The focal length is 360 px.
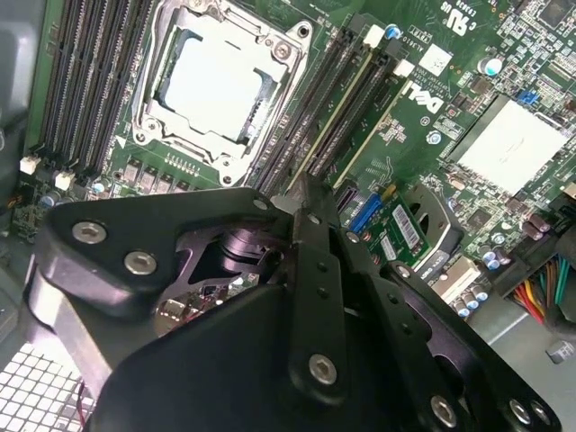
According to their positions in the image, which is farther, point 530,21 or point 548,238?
point 548,238

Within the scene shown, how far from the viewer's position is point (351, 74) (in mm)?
186

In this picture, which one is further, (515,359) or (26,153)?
(515,359)

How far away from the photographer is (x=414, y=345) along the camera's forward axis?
0.083m

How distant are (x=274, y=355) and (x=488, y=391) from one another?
5.7cm

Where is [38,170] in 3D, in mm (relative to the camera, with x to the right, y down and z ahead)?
(-144, -25, 205)

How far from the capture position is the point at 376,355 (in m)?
0.083

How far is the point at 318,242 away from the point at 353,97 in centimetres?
10.3

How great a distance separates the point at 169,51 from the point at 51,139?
0.303 feet

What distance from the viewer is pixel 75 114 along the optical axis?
0.657 ft

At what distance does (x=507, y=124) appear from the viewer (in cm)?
18.9

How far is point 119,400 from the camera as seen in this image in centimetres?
5.1

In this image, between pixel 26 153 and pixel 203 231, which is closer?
pixel 203 231

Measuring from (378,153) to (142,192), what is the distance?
149 millimetres

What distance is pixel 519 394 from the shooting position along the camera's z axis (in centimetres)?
8.8

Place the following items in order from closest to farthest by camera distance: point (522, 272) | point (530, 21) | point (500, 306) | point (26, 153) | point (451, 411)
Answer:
point (451, 411)
point (530, 21)
point (26, 153)
point (522, 272)
point (500, 306)

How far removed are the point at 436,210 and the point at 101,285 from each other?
5.85 inches

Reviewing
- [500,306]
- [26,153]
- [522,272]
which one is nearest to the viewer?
[26,153]

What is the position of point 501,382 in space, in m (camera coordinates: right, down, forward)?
(0.055, 0.043, 0.090)

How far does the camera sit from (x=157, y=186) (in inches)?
8.63

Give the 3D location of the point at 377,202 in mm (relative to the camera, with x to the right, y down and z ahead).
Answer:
(55, -7, 215)

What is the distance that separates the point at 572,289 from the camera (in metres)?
0.205

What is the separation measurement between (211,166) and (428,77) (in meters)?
0.130
